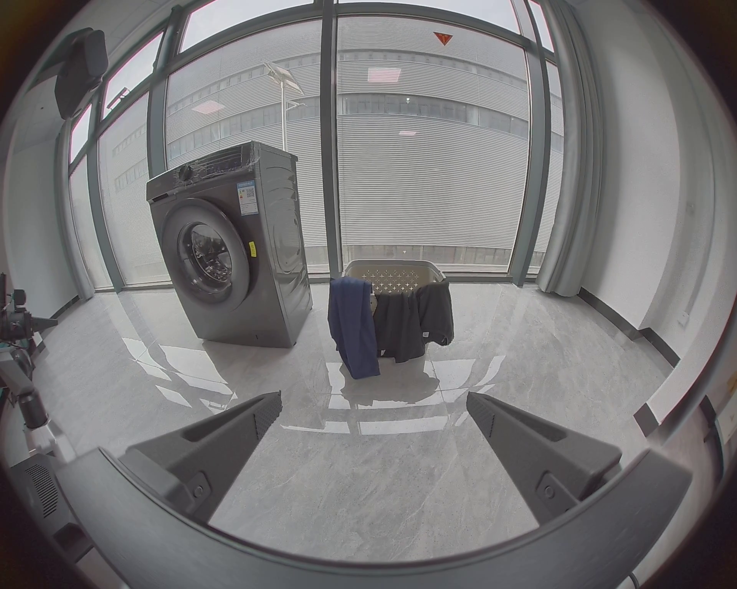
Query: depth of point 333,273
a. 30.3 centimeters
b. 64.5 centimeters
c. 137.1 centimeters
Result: c
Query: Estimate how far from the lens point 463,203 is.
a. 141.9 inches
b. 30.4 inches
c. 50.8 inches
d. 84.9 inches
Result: c
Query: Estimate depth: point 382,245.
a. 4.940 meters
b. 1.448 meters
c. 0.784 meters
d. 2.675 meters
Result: b
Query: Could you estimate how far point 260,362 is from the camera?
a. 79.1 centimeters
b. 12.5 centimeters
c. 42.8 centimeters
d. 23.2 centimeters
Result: a
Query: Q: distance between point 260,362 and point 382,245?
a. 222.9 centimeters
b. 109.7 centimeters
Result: b
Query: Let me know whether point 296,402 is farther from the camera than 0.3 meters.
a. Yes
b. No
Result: a
